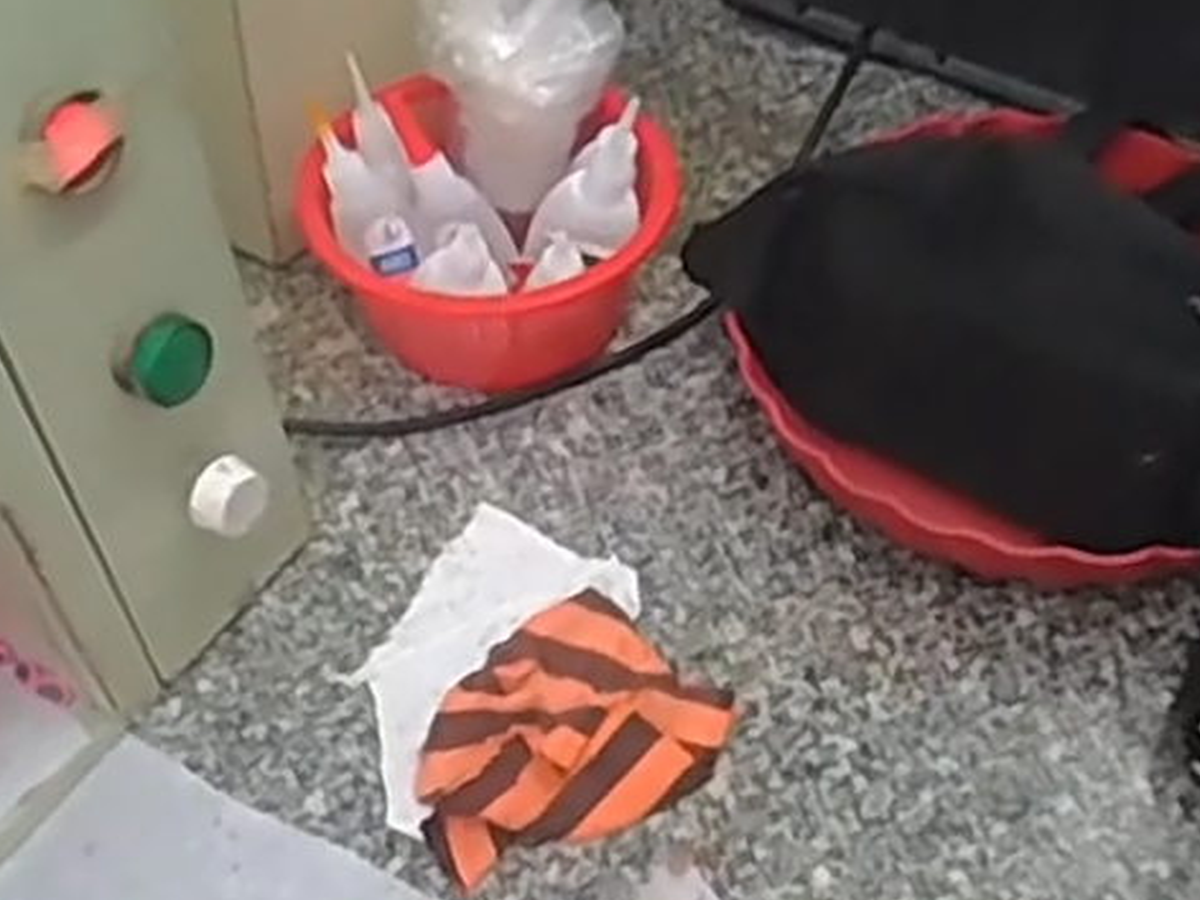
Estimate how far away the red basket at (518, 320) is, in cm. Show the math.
Edges: (292, 213), (679, 213)
Actual size ~ 16.1 cm
Size in the image = 679 - 292 = 387 px
Focal length ~ 1560 px
Distance from the camera = focal length * actual size / size in the image = 1560 * 16.1 / 387 = 64.9 cm
